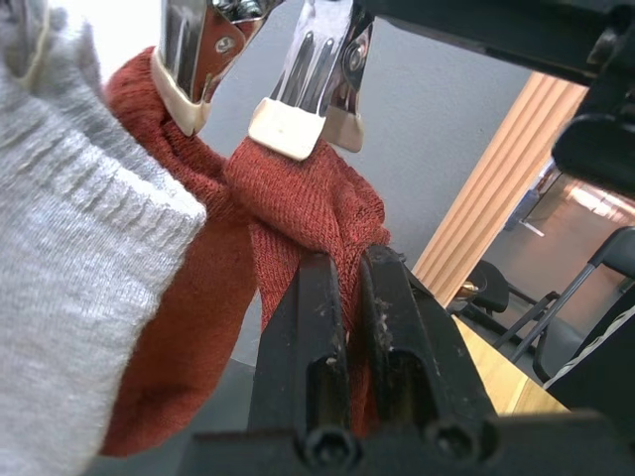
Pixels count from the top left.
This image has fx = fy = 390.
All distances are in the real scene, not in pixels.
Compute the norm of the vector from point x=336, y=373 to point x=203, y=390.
about 13.3 cm

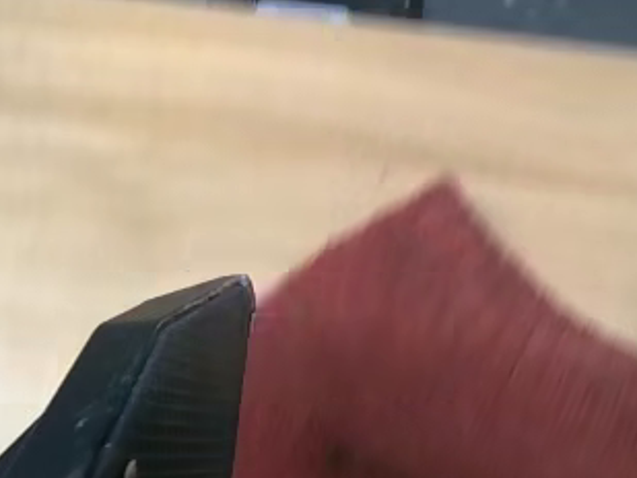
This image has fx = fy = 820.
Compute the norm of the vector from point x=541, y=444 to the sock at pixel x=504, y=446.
about 0.6 cm

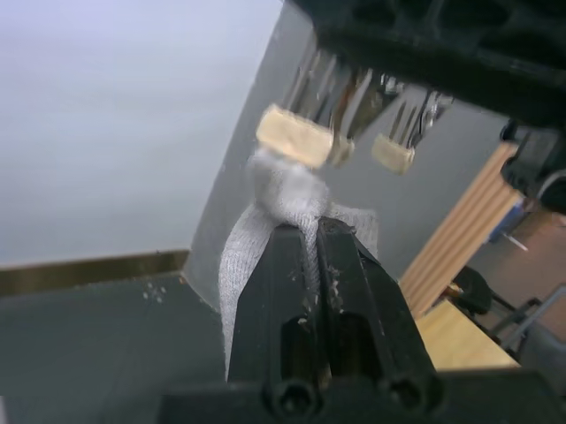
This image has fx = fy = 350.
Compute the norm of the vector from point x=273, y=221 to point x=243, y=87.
about 85.3 cm

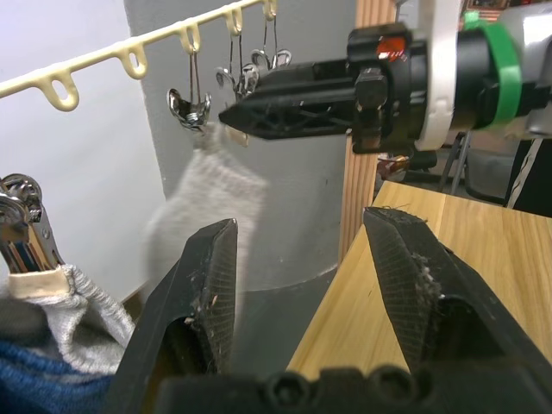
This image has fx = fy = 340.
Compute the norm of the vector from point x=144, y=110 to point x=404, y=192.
about 71.5 cm

